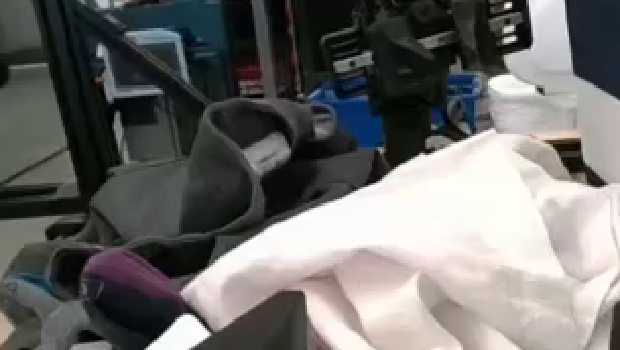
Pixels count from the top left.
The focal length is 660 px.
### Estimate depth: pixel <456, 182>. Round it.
Approx. 0.36 m

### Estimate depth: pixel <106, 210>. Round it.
Approx. 0.55 m

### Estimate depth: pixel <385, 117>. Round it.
Approx. 0.73 m

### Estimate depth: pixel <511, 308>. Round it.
Approx. 0.28 m

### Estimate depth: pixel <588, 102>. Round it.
Approx. 0.37 m

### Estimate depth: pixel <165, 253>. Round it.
Approx. 0.38 m

